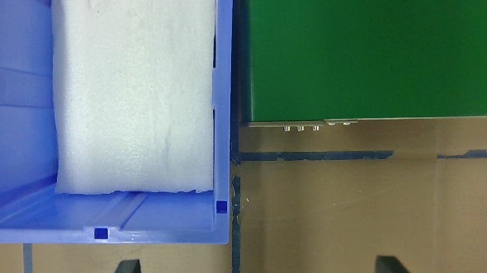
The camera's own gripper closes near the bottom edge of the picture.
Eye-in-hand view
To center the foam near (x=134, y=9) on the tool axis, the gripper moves 4.3 inches to the left and 6.1 inches up.
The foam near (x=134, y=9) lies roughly 12.7 inches from the fingertips.
